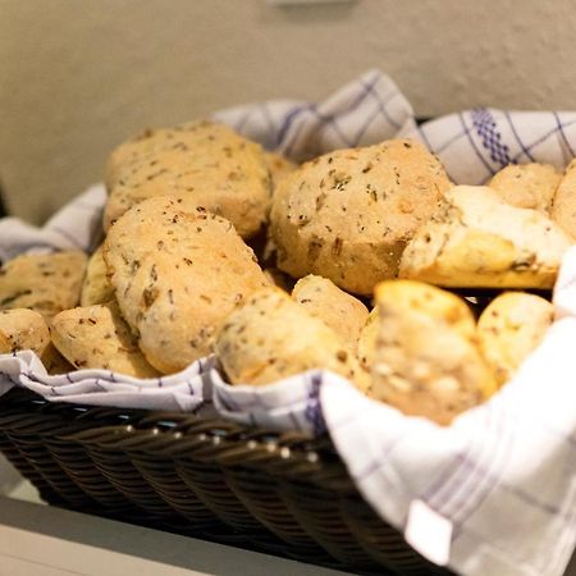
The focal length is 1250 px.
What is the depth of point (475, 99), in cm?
73.9
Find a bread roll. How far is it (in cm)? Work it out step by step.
Position in the image: (177, 278)
Edge pixels: (165, 197), (190, 362)
Apparent span = √((190 − 165)² + (362 − 197)²) = 167 px
Actual span ≈ 8.1 cm
Depth = focal length × actual span ÷ apparent span = 1250 × 8.1 ÷ 167 = 60.6 cm
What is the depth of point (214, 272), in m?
0.604
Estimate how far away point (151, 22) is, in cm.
82.3
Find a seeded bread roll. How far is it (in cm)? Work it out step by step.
Position in the image: (355, 211)
Edge pixels: (278, 257), (439, 163)
Apparent span = √((439 − 278)² + (257 − 163)²) = 186 px
Actual span ≈ 9.5 cm
Depth = focal length × actual span ÷ apparent span = 1250 × 9.5 ÷ 186 = 63.8 cm
